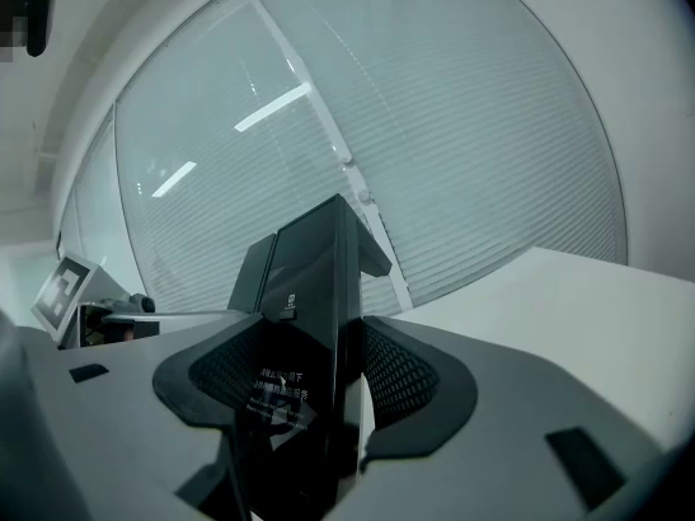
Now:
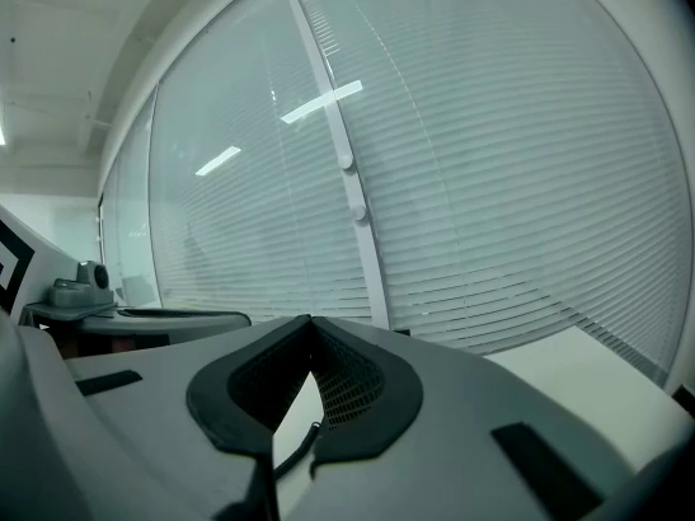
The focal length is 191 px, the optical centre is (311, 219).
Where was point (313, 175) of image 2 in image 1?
[313, 169]
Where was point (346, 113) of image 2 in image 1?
[333, 115]
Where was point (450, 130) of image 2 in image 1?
[415, 120]
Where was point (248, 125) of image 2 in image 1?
[237, 132]
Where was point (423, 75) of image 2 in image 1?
[389, 79]
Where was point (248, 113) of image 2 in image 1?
[235, 121]
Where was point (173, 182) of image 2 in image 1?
[155, 201]
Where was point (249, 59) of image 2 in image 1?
[223, 69]
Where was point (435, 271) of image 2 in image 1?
[423, 223]
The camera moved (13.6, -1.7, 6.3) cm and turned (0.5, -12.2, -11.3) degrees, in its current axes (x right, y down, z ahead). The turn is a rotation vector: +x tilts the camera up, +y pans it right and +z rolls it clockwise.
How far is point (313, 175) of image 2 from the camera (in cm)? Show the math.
Match in image 1: (313, 169)
Lens distortion: small
Without the rotation = (313, 169) rotated by (-0.5, 12.2, 11.3) degrees = (364, 175)
Parallax in x = 364 - 313 = 51 px
Pixels from centre = 364 - 311 = 53 px
Depth = (focal length * move right - pixels from centre * move ahead) / parallax = (191 * 13.6 - 53 * 6.3) / 51 = (2597.6 - 333.9) / 51 = 2263.7 / 51 = 44.4 cm
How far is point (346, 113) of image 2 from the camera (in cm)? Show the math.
Match in image 1: (333, 115)
Lens distortion: too large to triangulate
Depth ~ 39.5 cm
